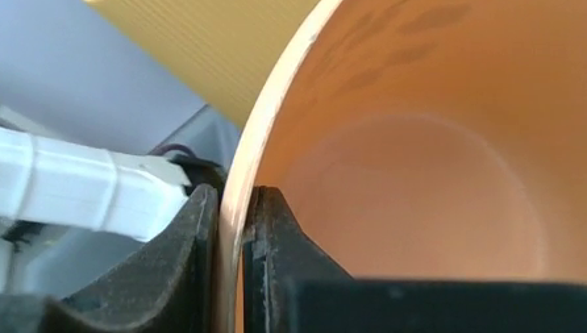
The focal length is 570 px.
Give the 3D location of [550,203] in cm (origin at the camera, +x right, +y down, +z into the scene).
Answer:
(10.6, 1.5, 24.3)

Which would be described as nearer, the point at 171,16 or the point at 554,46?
the point at 554,46

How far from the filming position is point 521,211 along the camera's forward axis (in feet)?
0.794

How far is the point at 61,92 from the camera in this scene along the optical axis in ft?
2.431

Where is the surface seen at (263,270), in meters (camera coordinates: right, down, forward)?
(-0.005, 0.016, 0.089)

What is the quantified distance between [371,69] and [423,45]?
0.068ft

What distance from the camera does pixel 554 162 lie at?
9.46 inches

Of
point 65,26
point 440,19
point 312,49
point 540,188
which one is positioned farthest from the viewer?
point 65,26

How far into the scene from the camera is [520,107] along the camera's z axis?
0.235 m

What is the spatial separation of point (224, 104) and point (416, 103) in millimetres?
246

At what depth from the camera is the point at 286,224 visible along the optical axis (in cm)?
11.2

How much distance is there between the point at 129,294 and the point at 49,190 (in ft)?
1.174

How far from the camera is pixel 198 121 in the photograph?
797 millimetres

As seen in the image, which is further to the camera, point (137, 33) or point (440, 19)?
point (137, 33)

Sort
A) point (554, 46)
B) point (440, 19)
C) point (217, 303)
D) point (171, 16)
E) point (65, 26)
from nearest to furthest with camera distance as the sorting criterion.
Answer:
point (217, 303), point (440, 19), point (554, 46), point (171, 16), point (65, 26)

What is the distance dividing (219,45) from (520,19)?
0.792 feet

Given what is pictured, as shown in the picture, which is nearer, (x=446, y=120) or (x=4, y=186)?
(x=446, y=120)

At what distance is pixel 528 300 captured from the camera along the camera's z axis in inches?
1.36

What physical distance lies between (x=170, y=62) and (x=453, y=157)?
24.3cm

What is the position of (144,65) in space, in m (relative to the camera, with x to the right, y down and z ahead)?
(-0.196, -0.133, 0.734)

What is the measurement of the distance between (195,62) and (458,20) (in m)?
0.249

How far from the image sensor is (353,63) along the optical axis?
19.2 cm

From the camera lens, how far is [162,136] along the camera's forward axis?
82.3 cm
